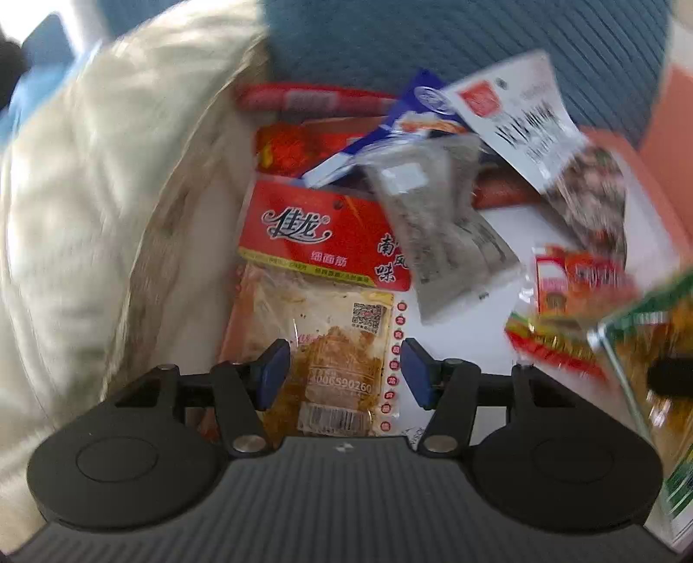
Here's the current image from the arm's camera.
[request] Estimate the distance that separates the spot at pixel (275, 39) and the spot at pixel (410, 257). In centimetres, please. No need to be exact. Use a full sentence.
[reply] A string stretched from the spot at pixel (275, 39) to the spot at pixel (410, 257) would measure 19 cm.
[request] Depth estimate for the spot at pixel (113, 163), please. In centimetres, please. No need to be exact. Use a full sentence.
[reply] The camera depth at the spot at pixel (113, 163) is 9 cm.
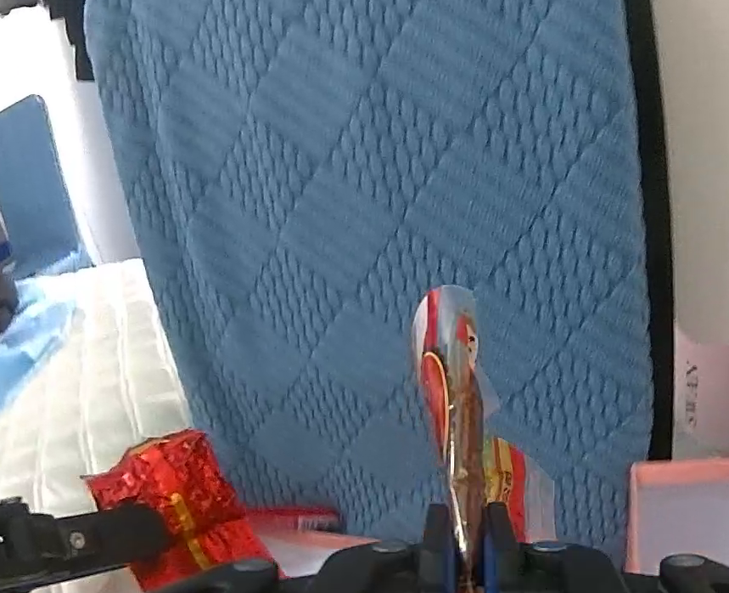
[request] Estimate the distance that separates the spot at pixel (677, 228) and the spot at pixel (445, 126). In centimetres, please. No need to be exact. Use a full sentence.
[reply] A string stretched from the spot at pixel (677, 228) to the spot at pixel (445, 126) would measure 14 cm.
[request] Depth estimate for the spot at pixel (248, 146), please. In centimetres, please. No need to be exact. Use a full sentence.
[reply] The camera depth at the spot at pixel (248, 146) is 39 cm.
